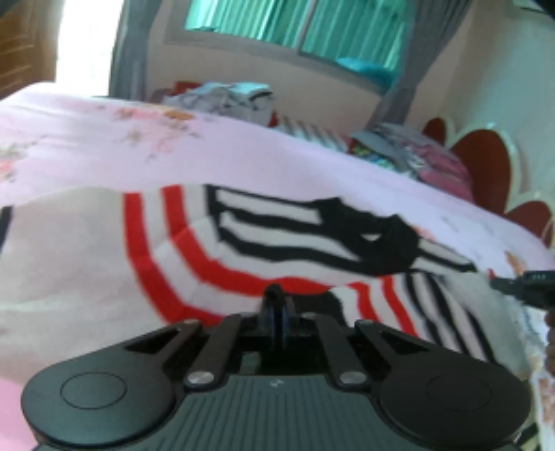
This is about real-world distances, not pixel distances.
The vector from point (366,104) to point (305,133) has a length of 62 centimeters.
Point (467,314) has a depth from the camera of 22 centimeters.
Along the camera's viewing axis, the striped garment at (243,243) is 20 centimeters out.
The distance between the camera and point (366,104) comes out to 163 centimeters.
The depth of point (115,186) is 21 centimeters.
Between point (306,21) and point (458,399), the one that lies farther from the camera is point (306,21).
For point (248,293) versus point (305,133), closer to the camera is point (248,293).
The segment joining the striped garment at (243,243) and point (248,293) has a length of 5 centimeters.
